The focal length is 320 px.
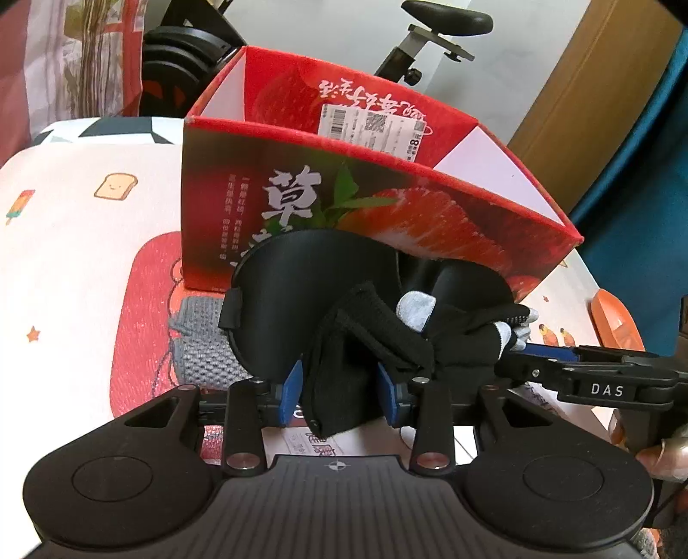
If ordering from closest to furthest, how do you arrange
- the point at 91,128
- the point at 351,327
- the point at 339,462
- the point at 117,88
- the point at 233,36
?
the point at 339,462 → the point at 351,327 → the point at 91,128 → the point at 117,88 → the point at 233,36

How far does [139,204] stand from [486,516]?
0.316 metres

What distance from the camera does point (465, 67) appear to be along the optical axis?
0.789 m

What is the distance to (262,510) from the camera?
0.045 meters

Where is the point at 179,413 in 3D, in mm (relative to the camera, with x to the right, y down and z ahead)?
(-44, 34, 76)

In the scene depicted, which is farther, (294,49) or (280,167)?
(294,49)

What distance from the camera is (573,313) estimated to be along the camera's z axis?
1.261 feet

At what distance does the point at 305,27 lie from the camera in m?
0.781

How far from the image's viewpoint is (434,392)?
0.095 m

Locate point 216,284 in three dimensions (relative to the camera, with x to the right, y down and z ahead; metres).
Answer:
(-0.084, -0.004, 0.212)

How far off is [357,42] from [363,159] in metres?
1.040

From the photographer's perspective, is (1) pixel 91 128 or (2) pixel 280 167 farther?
(1) pixel 91 128

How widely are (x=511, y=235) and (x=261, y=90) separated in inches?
11.45

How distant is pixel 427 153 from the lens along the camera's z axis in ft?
1.261

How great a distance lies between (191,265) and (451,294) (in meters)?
0.174

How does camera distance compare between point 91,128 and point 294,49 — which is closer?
point 91,128

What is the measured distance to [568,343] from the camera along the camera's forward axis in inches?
13.09

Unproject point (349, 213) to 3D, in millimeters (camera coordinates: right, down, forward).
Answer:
(7, -43, 177)

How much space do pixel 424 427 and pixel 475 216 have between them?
0.155m

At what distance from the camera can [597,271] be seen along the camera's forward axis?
512 mm

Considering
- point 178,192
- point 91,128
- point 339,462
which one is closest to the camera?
point 339,462

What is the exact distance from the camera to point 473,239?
0.672 ft

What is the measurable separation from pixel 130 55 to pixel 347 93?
52.9 centimetres
